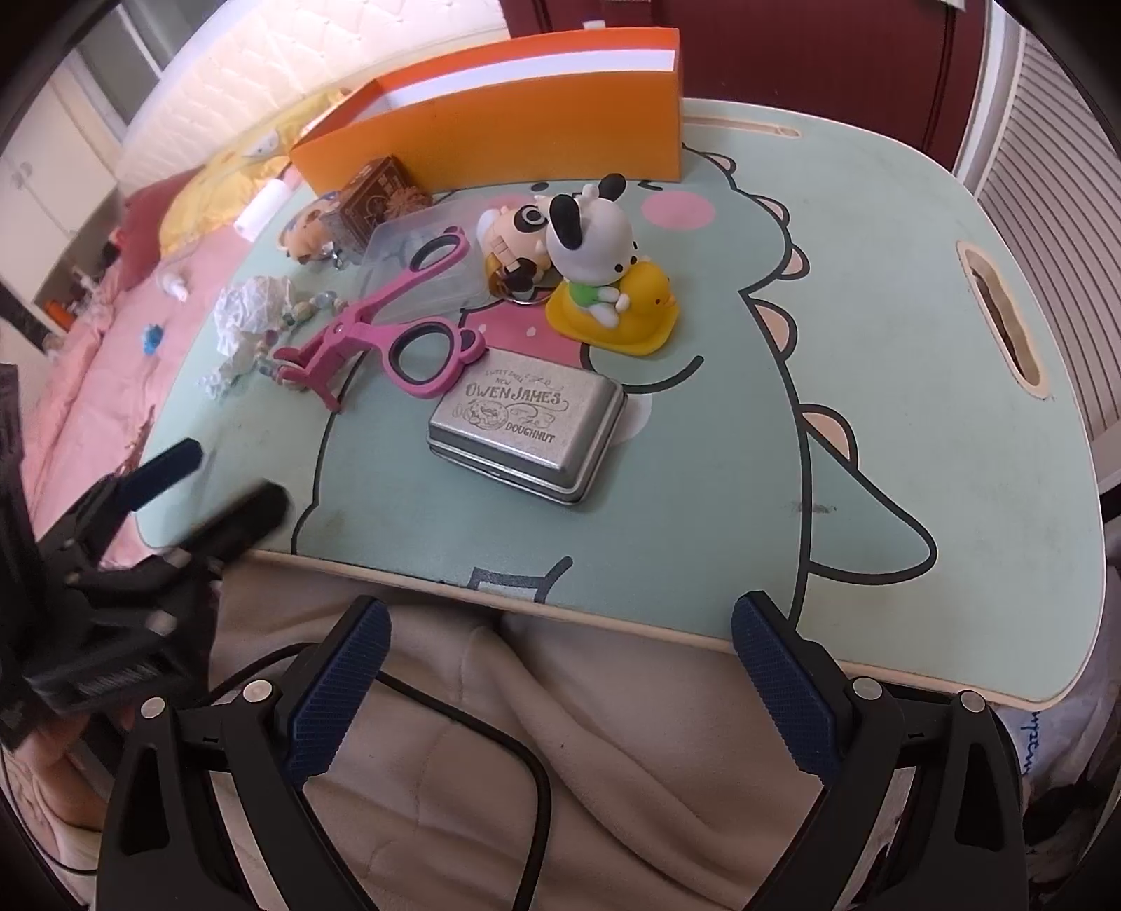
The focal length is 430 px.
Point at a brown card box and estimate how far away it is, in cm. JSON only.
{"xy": [379, 194], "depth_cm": 18.6}
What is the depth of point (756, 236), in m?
0.160
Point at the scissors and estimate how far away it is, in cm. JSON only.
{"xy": [348, 333], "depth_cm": 14.7}
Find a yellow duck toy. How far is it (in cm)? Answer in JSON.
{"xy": [644, 327], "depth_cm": 13.7}
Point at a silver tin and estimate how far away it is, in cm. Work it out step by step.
Position in the image: (527, 422)
Edges: (453, 389), (605, 450)
Apparent size = √((605 − 453)² + (450 − 389)²) = 164 px
Real size ≈ 5.1 cm
Distance = focal length × real size ÷ apparent size = 430 × 5.1 ÷ 164 = 13.4 cm
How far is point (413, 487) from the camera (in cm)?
14.6
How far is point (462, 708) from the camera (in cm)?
12.2
